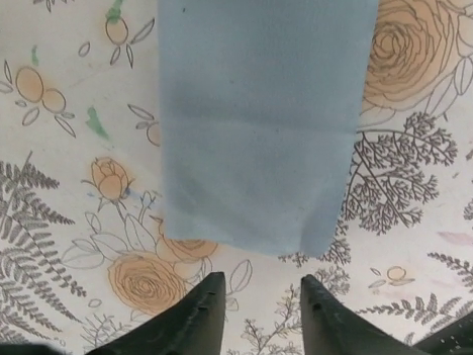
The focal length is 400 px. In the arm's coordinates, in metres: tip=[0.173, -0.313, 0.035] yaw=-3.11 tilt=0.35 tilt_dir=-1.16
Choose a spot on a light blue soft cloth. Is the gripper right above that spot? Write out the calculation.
Light blue soft cloth: at (263, 62)
Where the gripper would land: (269, 247)
Gap right in the image: about -0.003 m
Gap up in the image: about 0.074 m
Image right, in the arm's axes = (cos(yaw), sin(yaw)) = (cos(-3.11), sin(-3.11)) = (-1.000, -0.032)
Image up, in the arm's axes = (-sin(yaw), cos(yaw)) = (0.032, -1.000)
Move = gap right * image right + gap up * image up = -0.003 * (-1.000, -0.032) + 0.074 * (0.032, -1.000) = (0.005, -0.074) m
Target = tip + move = (0.173, -0.313) + (0.005, -0.074) = (0.178, -0.387) m
Length of the move = sqrt(0.005^2 + (-0.074)^2) = 0.074 m
Lined up (within 0.02 m)? 0.074 >= 0.02, so no
